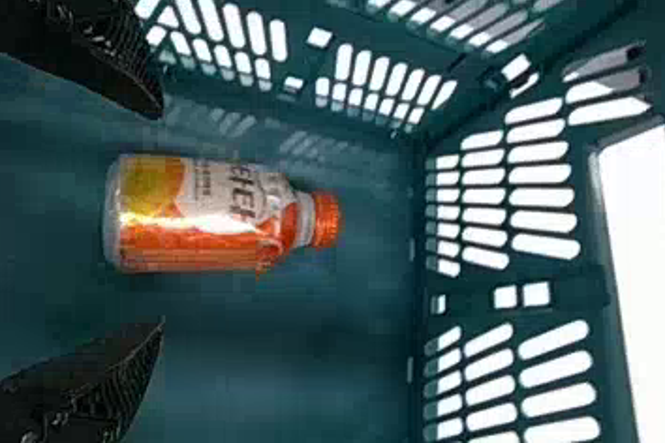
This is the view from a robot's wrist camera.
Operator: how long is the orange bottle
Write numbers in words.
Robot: One hundred forty millimetres
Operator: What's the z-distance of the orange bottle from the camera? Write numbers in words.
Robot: Two hundred thirty-two millimetres
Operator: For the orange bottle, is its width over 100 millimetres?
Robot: No
